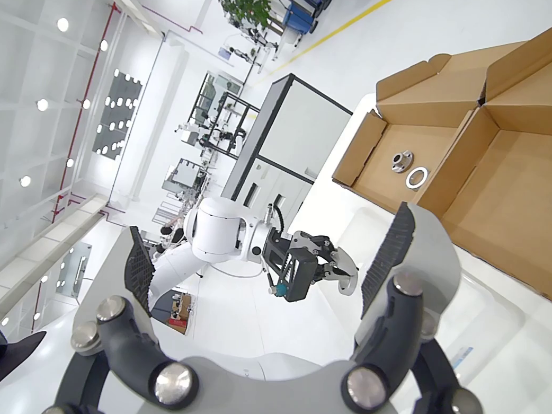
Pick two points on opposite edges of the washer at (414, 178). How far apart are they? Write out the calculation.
Actual size ≈ 5.3 cm
Edge pixels: (407, 186), (425, 168)
Size in the image = √((425 - 407)² + (186 - 168)²) = 25 px
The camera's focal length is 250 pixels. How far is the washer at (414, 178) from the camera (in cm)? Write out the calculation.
Distance = focal length × actual size / size in the image = 250 × 5.3 / 25 = 53.0 cm
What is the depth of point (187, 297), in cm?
524.9
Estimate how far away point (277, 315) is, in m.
2.710
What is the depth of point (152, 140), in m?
5.642
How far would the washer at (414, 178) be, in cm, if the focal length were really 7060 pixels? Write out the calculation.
Distance = focal length × actual size / size in the image = 7060 × 5.3 / 25 = 1496.7 cm
